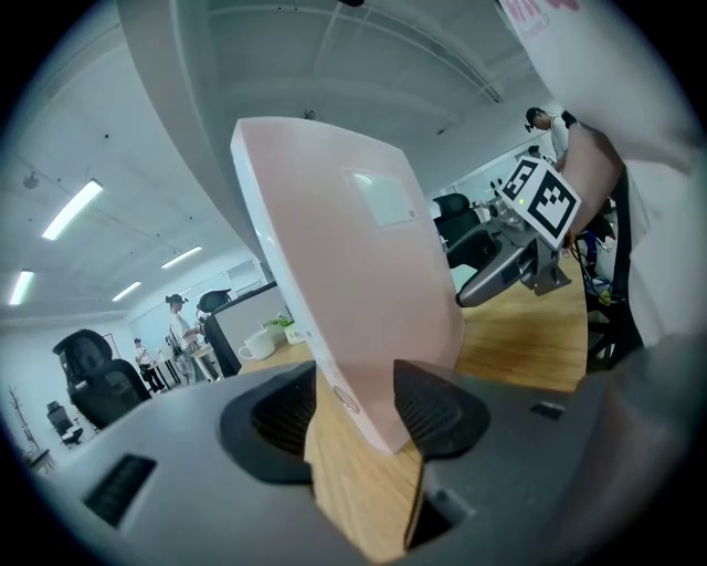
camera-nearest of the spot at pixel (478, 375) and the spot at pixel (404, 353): The spot at pixel (404, 353).
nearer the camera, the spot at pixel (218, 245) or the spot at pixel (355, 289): The spot at pixel (355, 289).
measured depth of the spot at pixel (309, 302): 9.2 centimeters.
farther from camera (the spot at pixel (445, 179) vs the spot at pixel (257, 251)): The spot at pixel (445, 179).
